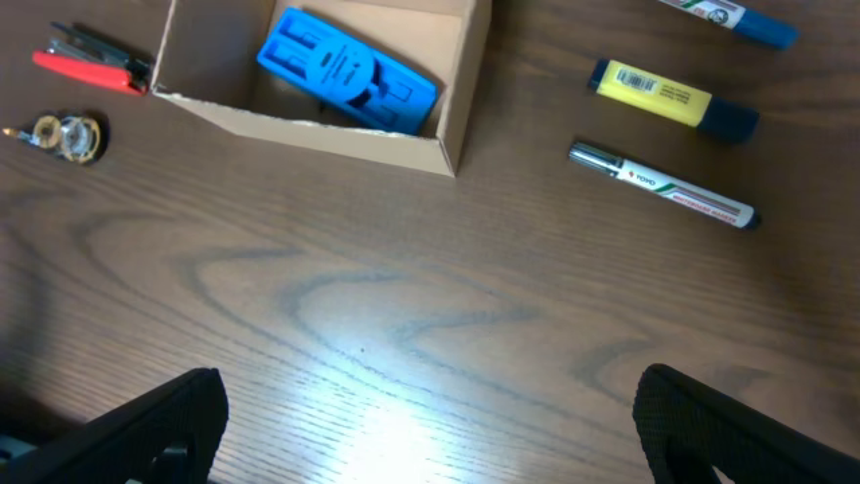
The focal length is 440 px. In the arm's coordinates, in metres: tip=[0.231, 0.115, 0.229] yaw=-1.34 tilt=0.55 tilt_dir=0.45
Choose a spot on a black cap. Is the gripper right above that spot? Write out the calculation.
Black cap: at (730, 120)
Where the gripper would land: (469, 318)
Gap right in the image ≈ 0.183 m
Gap up in the image ≈ 0.140 m
Image right, in the arm's axes = (cos(yaw), sin(yaw)) = (cos(-1.34), sin(-1.34)) = (0.229, -0.973)
Image up, in the arm's axes = (-sin(yaw), cos(yaw)) = (0.973, 0.229)
Move = gap right × image right + gap up × image up = 0.183 × (0.229, -0.973) + 0.140 × (0.973, 0.229) = (0.178, -0.146) m
Target = tip + move = (0.231, 0.115) + (0.178, -0.146) = (0.409, -0.031) m
Length of the move = √(0.178² + (-0.146)²) = 0.230 m
Lined up (within 0.02 m)? 0.230 ≥ 0.02, so no
